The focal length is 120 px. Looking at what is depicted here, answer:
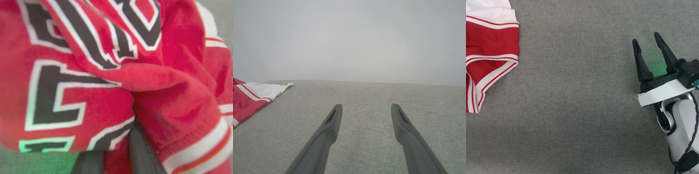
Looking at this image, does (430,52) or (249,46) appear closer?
(430,52)

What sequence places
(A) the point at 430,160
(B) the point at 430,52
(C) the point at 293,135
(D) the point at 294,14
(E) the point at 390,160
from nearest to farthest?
(A) the point at 430,160 → (E) the point at 390,160 → (C) the point at 293,135 → (B) the point at 430,52 → (D) the point at 294,14

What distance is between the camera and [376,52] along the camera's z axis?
40.3cm

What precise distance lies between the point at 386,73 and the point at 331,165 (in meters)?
0.354

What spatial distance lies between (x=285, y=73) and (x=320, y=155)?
68.9 cm

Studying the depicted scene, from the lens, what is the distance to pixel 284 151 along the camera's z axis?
0.559 feet

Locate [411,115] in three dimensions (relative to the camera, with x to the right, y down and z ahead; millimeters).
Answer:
(93, 44, 171)

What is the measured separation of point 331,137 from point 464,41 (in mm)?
412

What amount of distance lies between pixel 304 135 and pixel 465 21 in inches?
17.37

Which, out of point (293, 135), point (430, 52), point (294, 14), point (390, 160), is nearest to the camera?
point (390, 160)

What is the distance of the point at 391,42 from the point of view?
14.43 inches

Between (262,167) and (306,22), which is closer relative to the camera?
(262,167)

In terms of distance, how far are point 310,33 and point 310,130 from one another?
0.402 m

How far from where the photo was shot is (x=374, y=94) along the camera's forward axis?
24.4 centimetres

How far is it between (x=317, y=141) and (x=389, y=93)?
0.190 meters

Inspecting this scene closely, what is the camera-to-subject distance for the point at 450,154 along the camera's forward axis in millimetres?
113

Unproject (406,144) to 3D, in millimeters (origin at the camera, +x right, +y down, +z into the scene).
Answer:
(35, 35, 70)

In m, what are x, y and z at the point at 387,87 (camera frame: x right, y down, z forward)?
(0.084, 0.002, 0.256)

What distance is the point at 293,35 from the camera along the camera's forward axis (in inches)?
20.19

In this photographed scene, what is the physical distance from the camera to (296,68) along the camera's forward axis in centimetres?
61.2

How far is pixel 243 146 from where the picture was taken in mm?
200

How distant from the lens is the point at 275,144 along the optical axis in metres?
0.185

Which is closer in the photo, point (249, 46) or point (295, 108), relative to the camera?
point (295, 108)
